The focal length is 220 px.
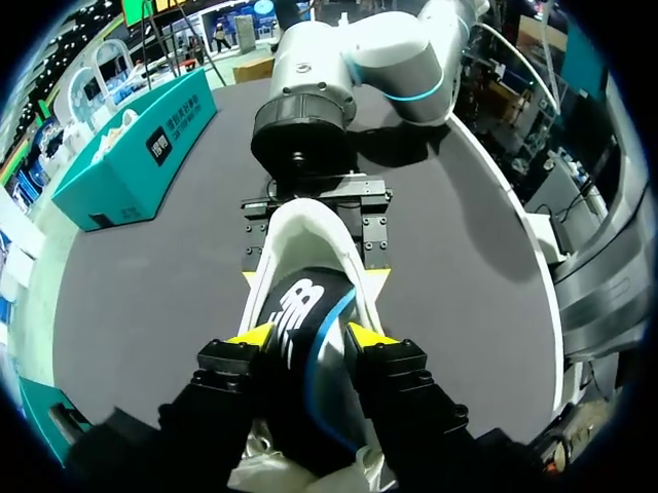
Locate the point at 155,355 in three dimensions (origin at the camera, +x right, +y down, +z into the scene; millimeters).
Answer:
(-196, 130, 176)

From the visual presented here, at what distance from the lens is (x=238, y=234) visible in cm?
25.2

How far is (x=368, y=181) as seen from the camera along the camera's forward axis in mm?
167

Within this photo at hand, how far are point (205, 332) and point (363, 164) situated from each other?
0.306m

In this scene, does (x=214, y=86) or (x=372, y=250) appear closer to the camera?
(x=372, y=250)

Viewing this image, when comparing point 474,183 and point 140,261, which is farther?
point 474,183

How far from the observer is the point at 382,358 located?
0.076m

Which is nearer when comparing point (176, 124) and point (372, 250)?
point (372, 250)

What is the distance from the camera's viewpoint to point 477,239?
0.239 metres

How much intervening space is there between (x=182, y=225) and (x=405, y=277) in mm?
298

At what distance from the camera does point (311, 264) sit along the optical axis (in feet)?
0.471

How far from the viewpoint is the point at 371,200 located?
167 millimetres

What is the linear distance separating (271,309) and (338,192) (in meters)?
0.103

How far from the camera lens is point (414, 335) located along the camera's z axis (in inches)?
7.39

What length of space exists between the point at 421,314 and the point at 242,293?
187mm

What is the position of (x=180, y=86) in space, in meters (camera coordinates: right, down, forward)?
(-0.278, -0.314, 0.272)

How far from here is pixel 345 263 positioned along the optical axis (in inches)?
4.88
